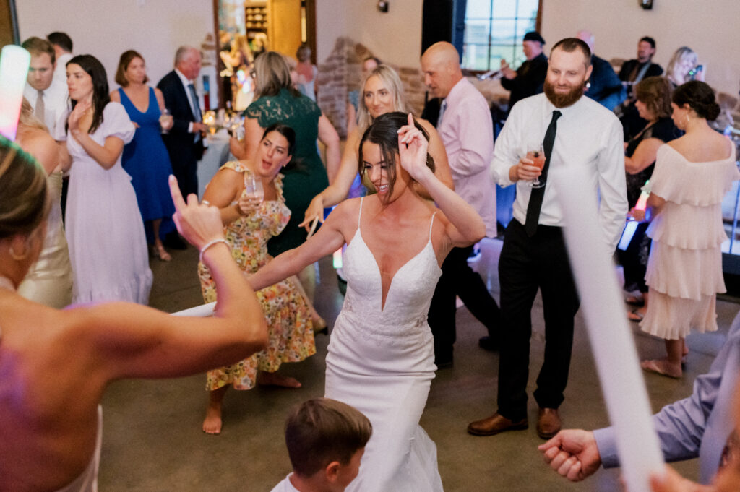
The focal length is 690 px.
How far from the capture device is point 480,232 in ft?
7.65

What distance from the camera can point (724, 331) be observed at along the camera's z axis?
4297mm

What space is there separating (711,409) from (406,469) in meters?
0.98

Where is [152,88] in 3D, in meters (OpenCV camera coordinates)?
(-1.77, -1.28, 5.62)

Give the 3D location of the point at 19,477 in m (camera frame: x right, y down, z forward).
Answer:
(-0.53, 0.35, 1.05)

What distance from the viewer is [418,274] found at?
2303mm

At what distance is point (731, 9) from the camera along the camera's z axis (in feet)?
21.0

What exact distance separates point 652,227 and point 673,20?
3968 mm

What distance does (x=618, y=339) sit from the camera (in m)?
0.70

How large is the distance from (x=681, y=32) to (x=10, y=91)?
6.41m

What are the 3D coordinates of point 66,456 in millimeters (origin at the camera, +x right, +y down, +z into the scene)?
(-468, 326, 1071)

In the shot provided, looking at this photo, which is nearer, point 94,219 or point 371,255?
point 371,255

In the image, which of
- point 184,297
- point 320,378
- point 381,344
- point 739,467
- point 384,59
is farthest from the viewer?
point 384,59

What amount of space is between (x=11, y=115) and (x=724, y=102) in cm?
635

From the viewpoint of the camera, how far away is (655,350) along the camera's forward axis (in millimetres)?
4059

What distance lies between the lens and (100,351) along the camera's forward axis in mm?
1019

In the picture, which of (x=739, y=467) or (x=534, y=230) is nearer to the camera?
(x=739, y=467)

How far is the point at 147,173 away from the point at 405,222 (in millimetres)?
3721

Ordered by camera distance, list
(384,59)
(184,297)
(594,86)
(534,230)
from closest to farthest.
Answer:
(534,230) → (184,297) → (594,86) → (384,59)

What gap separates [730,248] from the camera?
503 centimetres

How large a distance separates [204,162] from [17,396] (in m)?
5.60

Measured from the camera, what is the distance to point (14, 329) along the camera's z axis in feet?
3.23

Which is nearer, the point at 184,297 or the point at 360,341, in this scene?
the point at 360,341
